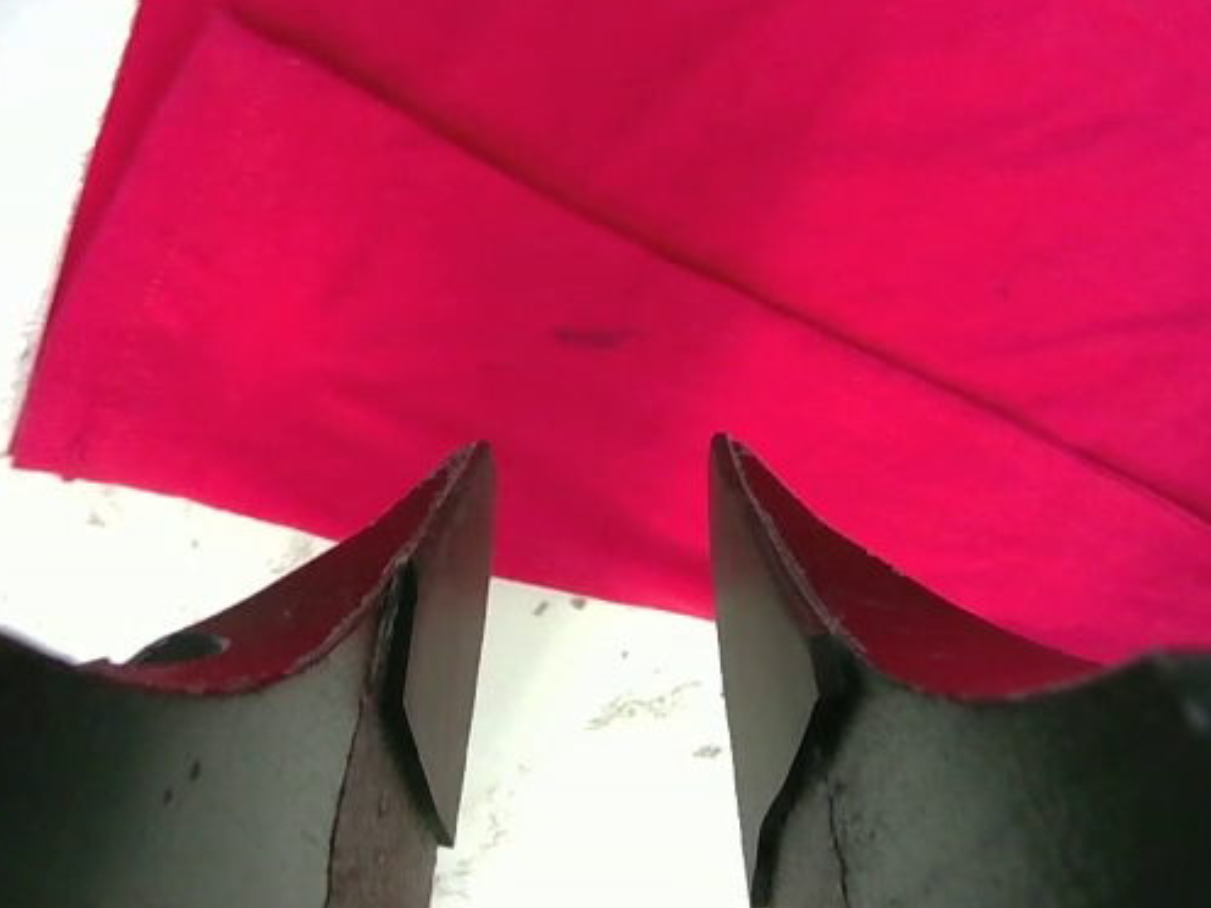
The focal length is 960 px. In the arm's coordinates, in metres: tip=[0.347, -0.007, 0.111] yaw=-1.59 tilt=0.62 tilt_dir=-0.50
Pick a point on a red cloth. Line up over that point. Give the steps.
Red cloth: pixel (889, 120)
Spot straight below the gripper: (475, 295)
Offset right in the image ≈ 0.114 m
Offset up in the image ≈ 0.039 m
Image right, in the arm's axes = (cos(yaw), sin(yaw)) = (cos(-1.59), sin(-1.59)) = (-0.019, -1.000)
Image up, in the arm's axes = (-sin(yaw), cos(yaw)) = (1.000, -0.019)
Move = offset right * image right + offset up * image up = 0.114 * (-0.019, -1.000) + 0.039 * (1.000, -0.019) = (0.037, -0.115) m
Target = tip + move = (0.347, -0.007) + (0.037, -0.115) = (0.384, -0.122) m
Length of the move = sqrt(0.037^2 + (-0.115)^2) = 0.121 m
Lined up before moving (within 0.02 m)? 0.121 >= 0.02, so no
